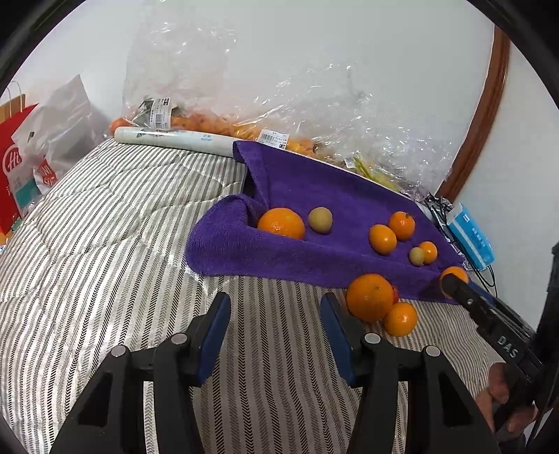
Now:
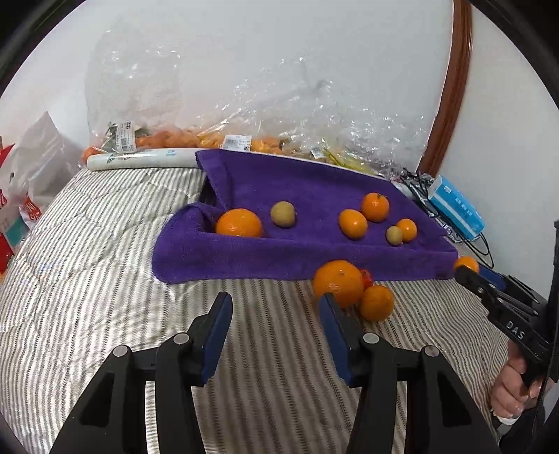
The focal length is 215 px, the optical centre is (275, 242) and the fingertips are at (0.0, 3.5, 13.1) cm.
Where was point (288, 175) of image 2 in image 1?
[322, 181]
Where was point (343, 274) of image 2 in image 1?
[378, 288]
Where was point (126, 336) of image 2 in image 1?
[151, 327]
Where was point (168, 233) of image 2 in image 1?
[209, 221]
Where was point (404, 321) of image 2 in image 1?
[419, 339]
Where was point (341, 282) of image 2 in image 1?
[375, 295]
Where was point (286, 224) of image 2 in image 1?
[323, 230]
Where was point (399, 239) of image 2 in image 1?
[421, 260]
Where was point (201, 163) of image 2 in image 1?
[241, 154]
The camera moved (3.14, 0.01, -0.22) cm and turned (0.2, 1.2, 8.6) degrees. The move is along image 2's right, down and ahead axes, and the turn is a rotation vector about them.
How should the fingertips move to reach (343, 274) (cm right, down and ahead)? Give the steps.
Match in image 1: (378, 288)
Lens distortion: too large to triangulate
Depth: about 16.1 cm
Right of the camera: about 5.3 cm
Down from the camera: about 2.5 cm
From the fingertips = (right, down, depth) - fingertips = (5.3, 2.5, 16.1) - (0.0, 3.5, 13.1) = (5.3, -1.0, 3.0) cm
Is that point where the fingertips would close? no
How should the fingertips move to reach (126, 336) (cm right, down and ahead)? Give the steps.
Match in image 1: (151, 327)
Lens distortion: too large to triangulate
Depth: about 11.4 cm
Right of the camera: about -10.5 cm
Down from the camera: about 6.6 cm
From the fingertips = (right, down, depth) - fingertips = (-10.5, 6.6, 11.4) - (0.0, 3.5, 13.1) = (-10.5, 3.1, -1.7) cm
Is that point where the fingertips would close? no
